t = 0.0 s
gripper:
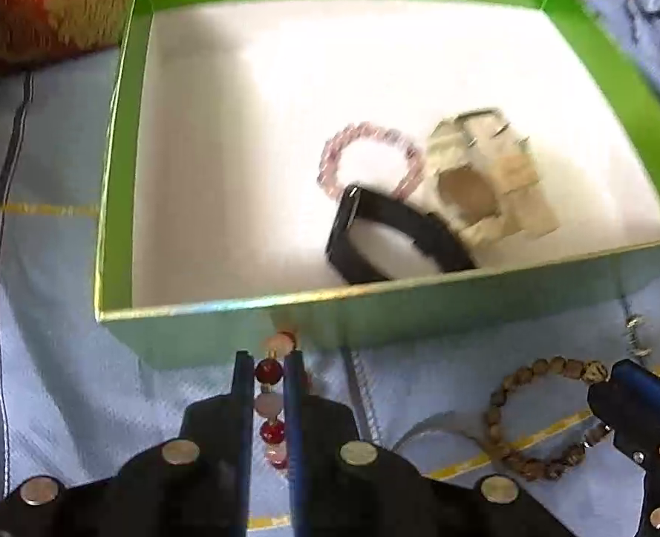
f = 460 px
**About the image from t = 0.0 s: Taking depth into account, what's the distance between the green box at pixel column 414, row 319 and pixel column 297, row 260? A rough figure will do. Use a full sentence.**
As the crow flies, the green box at pixel column 414, row 319 to pixel column 297, row 260 is 7 centimetres.

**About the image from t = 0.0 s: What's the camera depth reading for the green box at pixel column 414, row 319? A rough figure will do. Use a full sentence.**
The distance between the camera and the green box at pixel column 414, row 319 comes out to 17 centimetres.

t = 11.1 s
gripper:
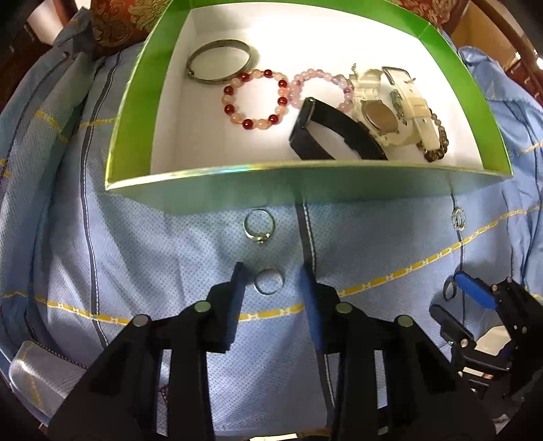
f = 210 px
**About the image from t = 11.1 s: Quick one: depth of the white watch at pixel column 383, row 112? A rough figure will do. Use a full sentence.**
The white watch at pixel column 383, row 112 sits 14 centimetres from the camera.

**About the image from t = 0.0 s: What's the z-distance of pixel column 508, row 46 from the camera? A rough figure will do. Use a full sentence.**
Pixel column 508, row 46 lies at roughly 28 centimetres from the camera.

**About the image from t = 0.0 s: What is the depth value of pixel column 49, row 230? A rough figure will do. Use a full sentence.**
Relative to the camera, pixel column 49, row 230 sits at a depth of 20 centimetres.

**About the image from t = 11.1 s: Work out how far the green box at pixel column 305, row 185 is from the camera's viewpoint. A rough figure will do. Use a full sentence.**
The camera is separated from the green box at pixel column 305, row 185 by 9 centimetres.

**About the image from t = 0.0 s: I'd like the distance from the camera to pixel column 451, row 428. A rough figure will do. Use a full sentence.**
Relative to the camera, pixel column 451, row 428 sits at a depth of 19 centimetres.

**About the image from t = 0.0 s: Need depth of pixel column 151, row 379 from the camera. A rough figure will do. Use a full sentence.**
Pixel column 151, row 379 lies at roughly 18 centimetres from the camera.

